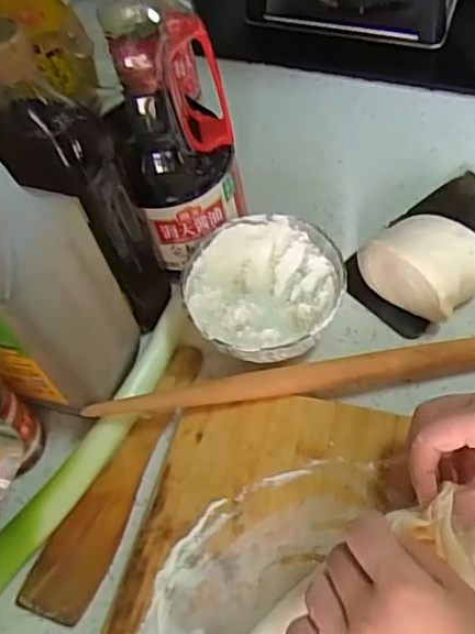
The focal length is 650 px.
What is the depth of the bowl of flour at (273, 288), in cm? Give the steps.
Opposite edges: (181, 286), (346, 286)
Actual size ≈ 12.4 cm
Size in pixels = 346 − 181 = 165 px
Distance = focal length × actual size / size in pixels = 650 × 12.4 / 165 = 48.8 cm
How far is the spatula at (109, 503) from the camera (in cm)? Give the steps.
Opposite edges: (196, 347), (43, 616)
Actual size ≈ 21.5 cm
Size in pixels = √((196 − 43)² + (616 − 347)²) = 309 px
Distance = focal length × actual size / size in pixels = 650 × 21.5 / 309 = 45.2 cm
